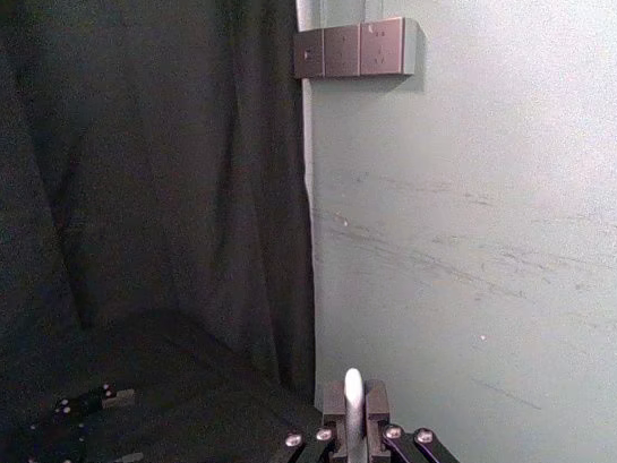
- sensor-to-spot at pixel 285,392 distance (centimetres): 69
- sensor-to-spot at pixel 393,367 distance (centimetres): 92
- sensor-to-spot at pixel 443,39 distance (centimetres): 68
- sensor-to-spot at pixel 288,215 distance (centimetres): 95
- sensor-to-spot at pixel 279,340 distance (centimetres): 104
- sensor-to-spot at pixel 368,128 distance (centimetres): 83
